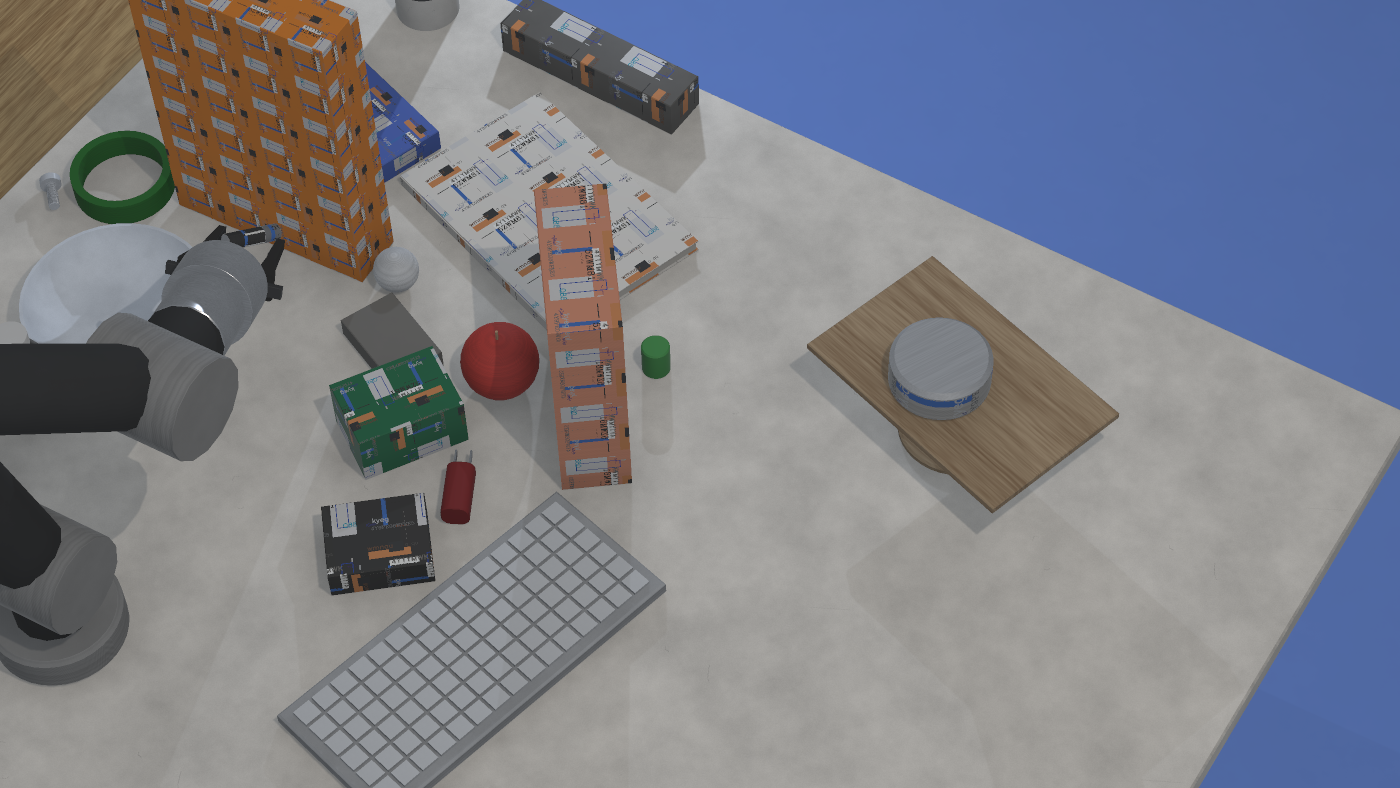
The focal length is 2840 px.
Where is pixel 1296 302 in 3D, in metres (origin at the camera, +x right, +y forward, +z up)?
(0.690, 3.285, 0.106)

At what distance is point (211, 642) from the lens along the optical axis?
228.9 centimetres

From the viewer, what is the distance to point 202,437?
210.4cm

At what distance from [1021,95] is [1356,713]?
3.015ft

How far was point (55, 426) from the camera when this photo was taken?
6.613 ft

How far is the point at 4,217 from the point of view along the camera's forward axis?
255.9 centimetres

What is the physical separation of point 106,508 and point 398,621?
281mm

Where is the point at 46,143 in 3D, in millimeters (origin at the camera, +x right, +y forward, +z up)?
(-701, 3046, 269)

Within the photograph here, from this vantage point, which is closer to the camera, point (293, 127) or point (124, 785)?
point (124, 785)

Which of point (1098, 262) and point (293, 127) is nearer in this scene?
point (293, 127)

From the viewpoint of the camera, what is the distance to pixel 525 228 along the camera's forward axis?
99.43 inches

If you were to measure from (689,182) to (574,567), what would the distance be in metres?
0.43

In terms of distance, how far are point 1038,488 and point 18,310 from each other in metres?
0.90

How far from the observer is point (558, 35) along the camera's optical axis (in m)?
2.63

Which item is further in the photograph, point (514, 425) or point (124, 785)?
point (514, 425)

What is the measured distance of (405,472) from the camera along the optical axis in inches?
93.93

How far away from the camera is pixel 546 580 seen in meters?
2.30

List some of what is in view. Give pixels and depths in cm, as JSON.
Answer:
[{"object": "box", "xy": [399, 412], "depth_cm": 235.7}]
